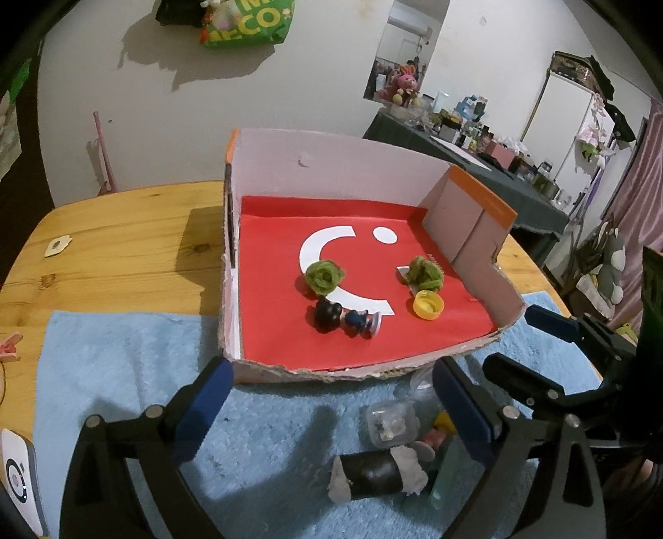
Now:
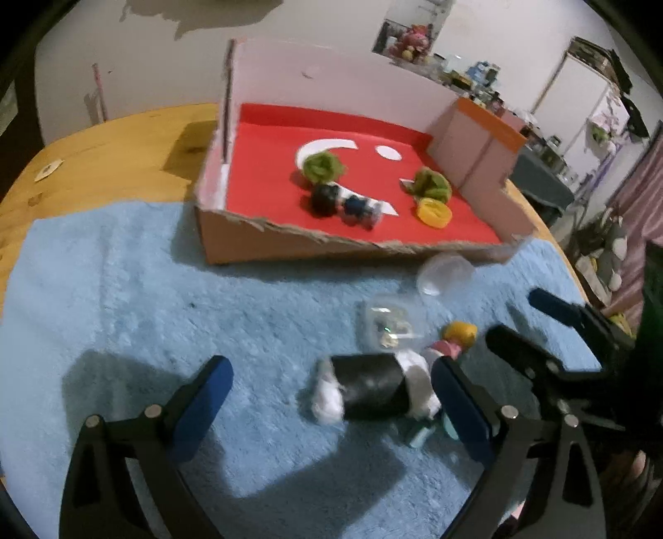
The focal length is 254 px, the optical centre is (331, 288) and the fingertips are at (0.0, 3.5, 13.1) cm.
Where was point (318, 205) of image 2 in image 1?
[323, 322]
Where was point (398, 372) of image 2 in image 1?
[392, 465]
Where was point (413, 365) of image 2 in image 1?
[404, 459]
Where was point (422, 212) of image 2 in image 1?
[417, 306]
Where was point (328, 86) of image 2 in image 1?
[324, 173]
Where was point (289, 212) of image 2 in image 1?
[297, 332]
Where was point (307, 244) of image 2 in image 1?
[317, 379]
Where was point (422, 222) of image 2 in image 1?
[417, 316]
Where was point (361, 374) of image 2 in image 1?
[364, 469]
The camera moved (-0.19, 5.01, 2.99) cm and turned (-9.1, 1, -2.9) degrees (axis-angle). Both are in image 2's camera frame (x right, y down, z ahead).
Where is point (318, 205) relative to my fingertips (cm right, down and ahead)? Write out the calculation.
Match in image 1: (323, 322)
Lens distortion: small
With the camera's turn undone = (323, 322) rotated by (9.1, -1, 2.9) degrees = (318, 281)
Shift in y = 281 - 205 = 76 px
Pixels from centre = 281 - 288 = -7 px
Depth = (focal length * move down - pixels from centre * move ahead) / shift = (254 * 5.01 - (-7) * 2.99) / 76 = (1272.54 - (-20.93)) / 76 = 1293.47 / 76 = 17.0 cm
Right of the camera ~ -0.9 cm
Down from the camera ~ -5.8 cm
Offset = (right, down, depth) - fingertips = (-0.9, -5.8, 17.0) - (0.0, 3.5, 13.1) = (-0.9, -9.3, 3.9) cm
Would the fingertips close on that exact spot? no
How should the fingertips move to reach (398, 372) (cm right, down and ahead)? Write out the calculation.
Match in image 1: (392, 465)
Lens distortion: too large to triangulate
Depth ~ 11.4 cm
Right of the camera ~ 3.2 cm
Down from the camera ~ 4.0 cm
Offset = (right, down, depth) - fingertips = (3.2, 4.0, 11.4) - (0.0, 3.5, 13.1) = (3.2, 0.5, -1.7) cm
Would the fingertips close on that exact spot? maybe
